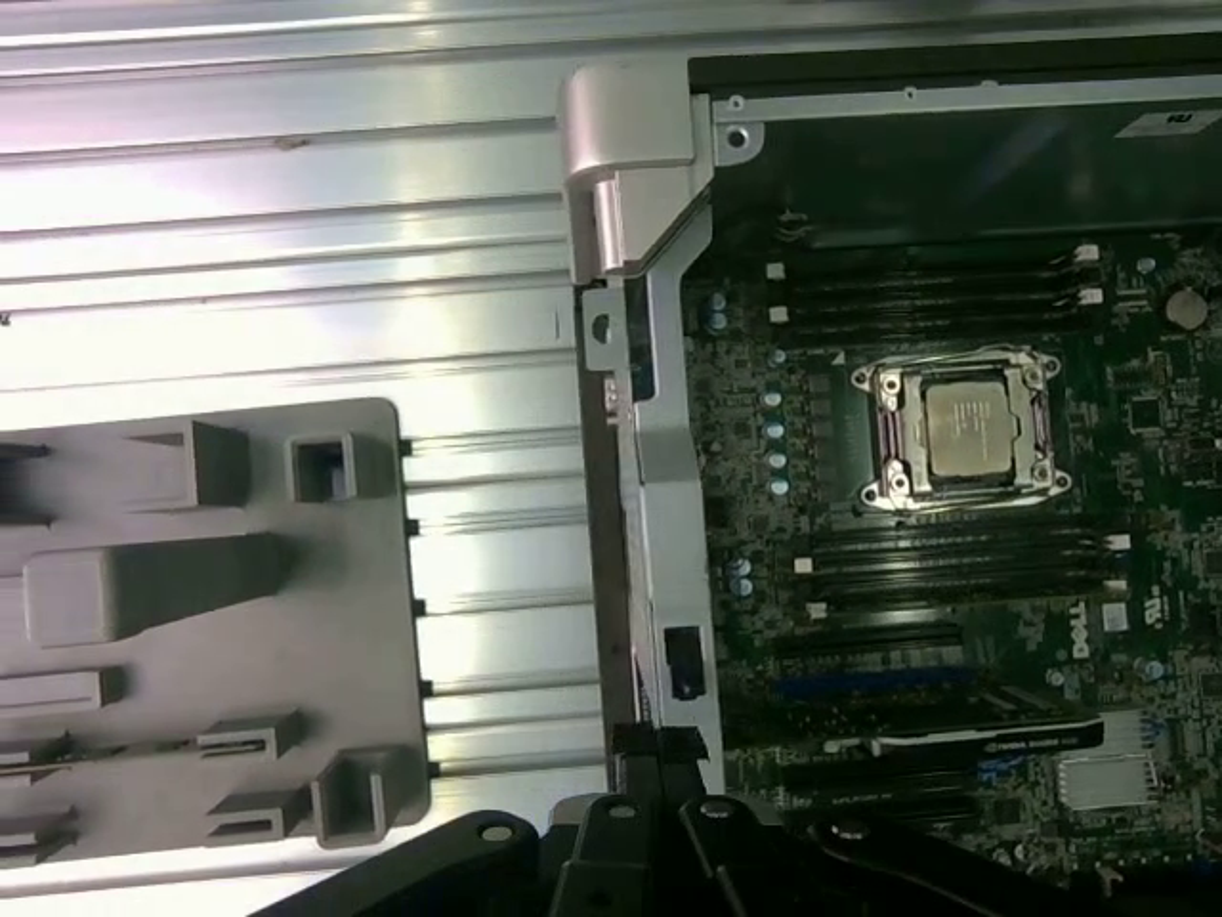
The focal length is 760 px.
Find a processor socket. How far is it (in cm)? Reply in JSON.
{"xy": [965, 419], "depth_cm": 35.4}
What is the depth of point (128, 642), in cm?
36.0
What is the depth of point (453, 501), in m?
0.37
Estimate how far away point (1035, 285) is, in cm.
36.1
